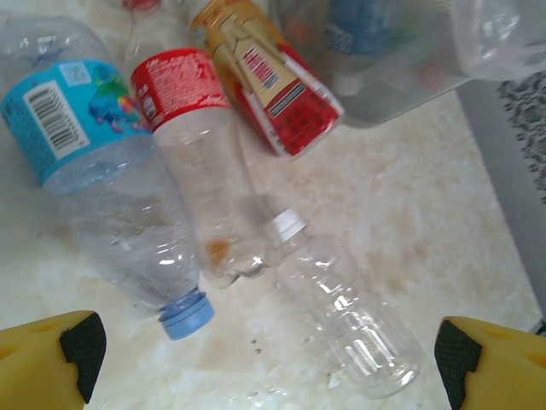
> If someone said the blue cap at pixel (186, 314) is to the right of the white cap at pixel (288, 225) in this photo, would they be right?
no
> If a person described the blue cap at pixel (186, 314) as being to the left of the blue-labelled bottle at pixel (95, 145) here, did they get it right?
no
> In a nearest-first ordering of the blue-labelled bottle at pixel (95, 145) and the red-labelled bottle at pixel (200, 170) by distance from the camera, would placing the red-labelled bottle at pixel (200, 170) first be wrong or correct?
wrong
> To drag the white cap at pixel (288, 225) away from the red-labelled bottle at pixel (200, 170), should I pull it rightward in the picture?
yes
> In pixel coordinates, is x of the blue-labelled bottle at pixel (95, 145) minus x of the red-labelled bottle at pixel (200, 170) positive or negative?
negative
